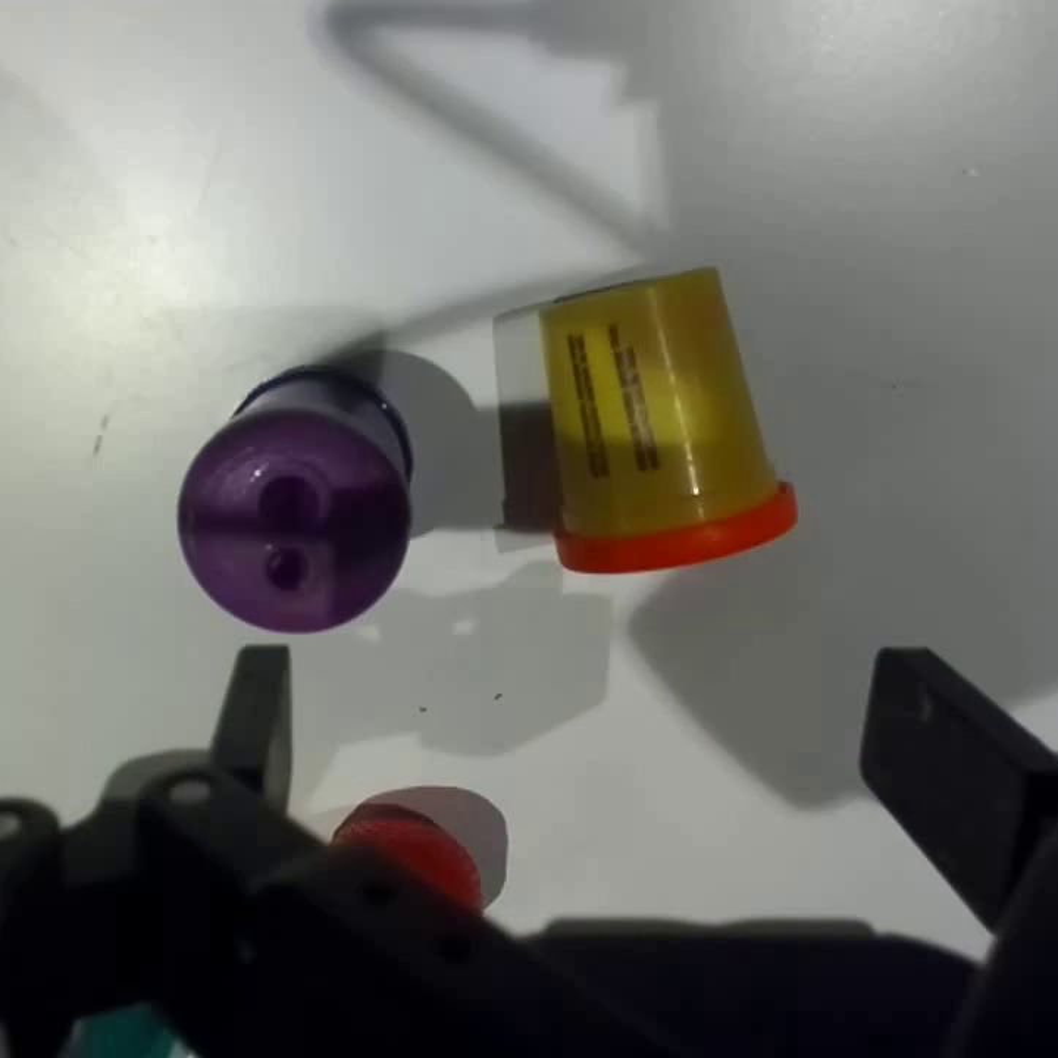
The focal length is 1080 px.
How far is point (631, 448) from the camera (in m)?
0.214
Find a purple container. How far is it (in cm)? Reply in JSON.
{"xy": [293, 494], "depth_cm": 20.1}
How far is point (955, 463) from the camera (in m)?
0.256
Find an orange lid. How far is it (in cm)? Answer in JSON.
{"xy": [704, 541], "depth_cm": 21.3}
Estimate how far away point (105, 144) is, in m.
0.240
